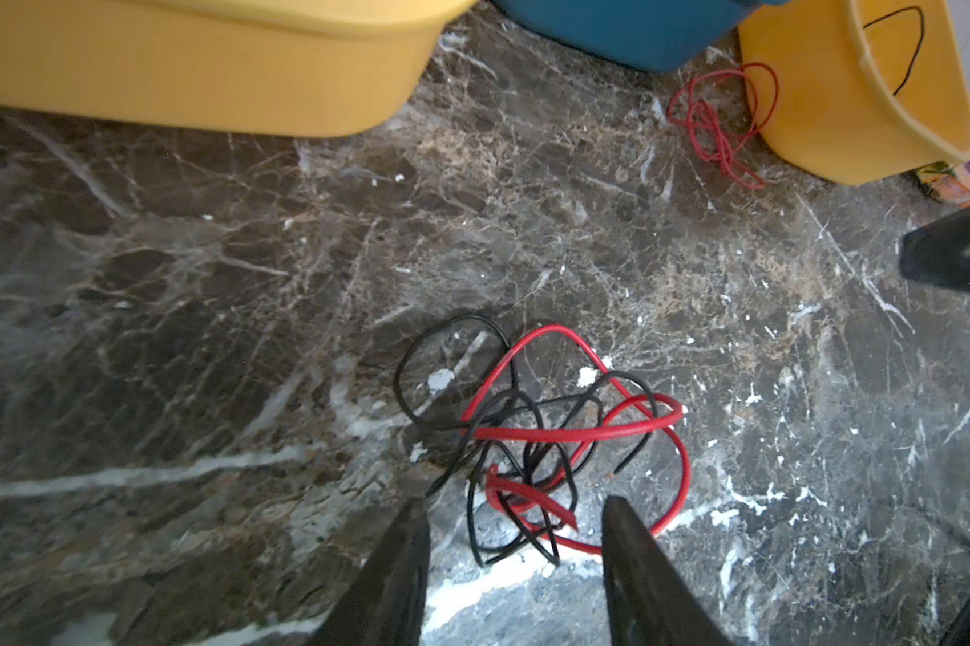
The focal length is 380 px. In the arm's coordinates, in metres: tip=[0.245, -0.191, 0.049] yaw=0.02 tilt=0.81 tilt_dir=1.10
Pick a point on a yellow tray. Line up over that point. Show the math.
Yellow tray: pixel (220, 45)
Going straight down, the gripper lands at: (454, 490)
Gap right in the image ≈ -0.070 m
Gap up in the image ≈ 0.094 m
Image right, in the arm's axes = (cos(yaw), sin(yaw)) = (cos(0.02), sin(0.02)) = (1.000, 0.020)
Image up, in the arm's axes = (-sin(yaw), cos(yaw)) = (-0.020, 1.000)
Move = gap right × image right + gap up × image up = -0.070 × (1.000, 0.020) + 0.094 × (-0.020, 1.000) = (-0.072, 0.093) m
Target = tip + move = (0.245, -0.191) + (-0.072, 0.093) = (0.173, -0.098) m
Distance to move = √((-0.072)² + 0.093²) = 0.118 m
Lined up already (within 0.02 m)? 0.118 ≥ 0.02, so no
